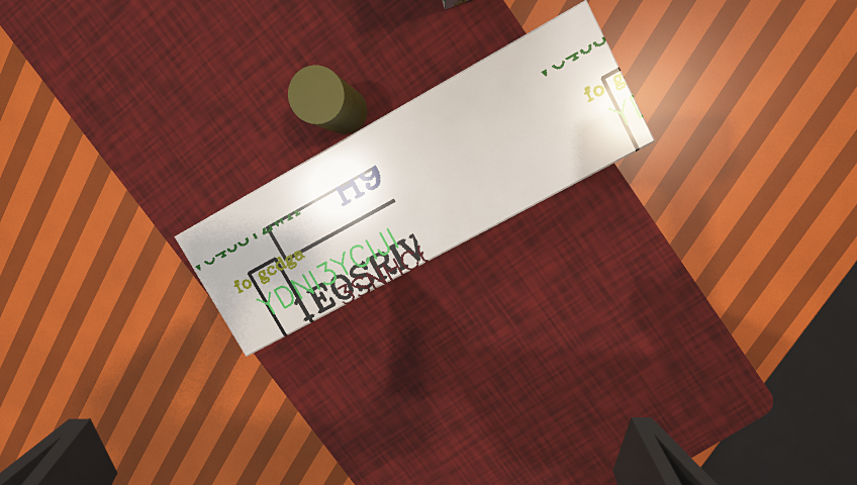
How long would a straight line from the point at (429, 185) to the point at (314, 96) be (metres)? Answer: 0.06
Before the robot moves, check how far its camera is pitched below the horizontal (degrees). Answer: 81
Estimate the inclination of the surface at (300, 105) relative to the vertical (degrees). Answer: 90
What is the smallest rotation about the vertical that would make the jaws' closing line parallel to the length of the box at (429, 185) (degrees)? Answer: 29
